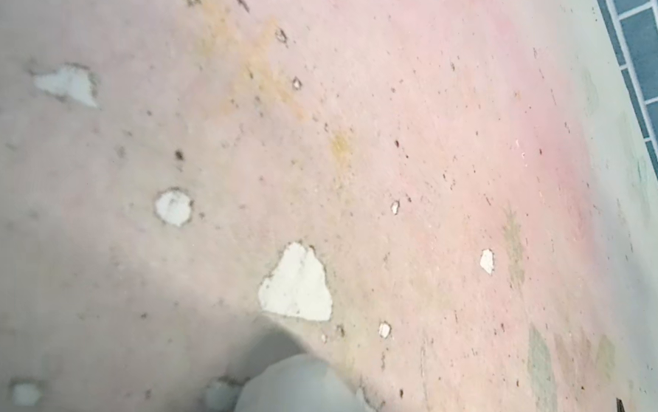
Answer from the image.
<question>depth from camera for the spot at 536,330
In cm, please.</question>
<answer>Roughly 21.3cm</answer>
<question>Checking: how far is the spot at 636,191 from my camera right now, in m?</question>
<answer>Roughly 0.486m</answer>
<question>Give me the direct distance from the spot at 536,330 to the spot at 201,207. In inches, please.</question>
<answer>Roughly 6.7in</answer>
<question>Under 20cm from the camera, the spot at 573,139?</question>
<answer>No</answer>
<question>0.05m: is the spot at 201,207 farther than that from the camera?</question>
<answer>Yes</answer>
